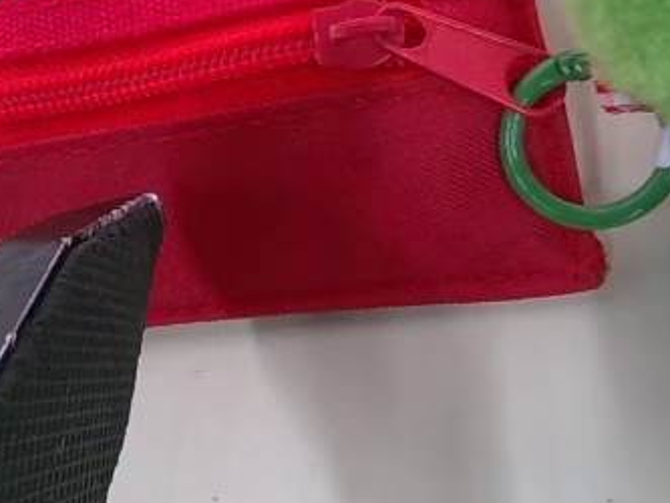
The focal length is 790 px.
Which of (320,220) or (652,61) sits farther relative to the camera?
(320,220)

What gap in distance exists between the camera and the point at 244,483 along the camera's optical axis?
0.375 feet

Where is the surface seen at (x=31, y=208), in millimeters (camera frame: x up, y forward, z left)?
(6, 110, 43)

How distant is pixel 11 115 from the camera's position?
0.111m

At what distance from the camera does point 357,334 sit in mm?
112

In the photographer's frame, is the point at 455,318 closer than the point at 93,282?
No

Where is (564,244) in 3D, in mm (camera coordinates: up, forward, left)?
(1, 103, -30)

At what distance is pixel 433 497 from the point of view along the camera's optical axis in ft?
0.354

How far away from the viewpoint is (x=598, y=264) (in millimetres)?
103

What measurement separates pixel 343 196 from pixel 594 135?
3.5 cm

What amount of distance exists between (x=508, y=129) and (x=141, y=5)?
53mm

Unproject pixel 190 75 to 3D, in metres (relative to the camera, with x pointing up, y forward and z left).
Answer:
(0.024, 0.106, 0.020)

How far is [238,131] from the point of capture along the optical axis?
0.108 meters

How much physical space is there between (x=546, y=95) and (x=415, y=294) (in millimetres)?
32

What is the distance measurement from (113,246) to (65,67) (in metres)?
0.036

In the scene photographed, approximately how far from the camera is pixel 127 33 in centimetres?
10.6

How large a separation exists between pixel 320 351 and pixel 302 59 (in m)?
0.041

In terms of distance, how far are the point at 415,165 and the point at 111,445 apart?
0.050 metres

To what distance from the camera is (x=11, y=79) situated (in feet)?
0.360

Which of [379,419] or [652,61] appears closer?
[652,61]

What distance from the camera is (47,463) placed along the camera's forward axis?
68 mm
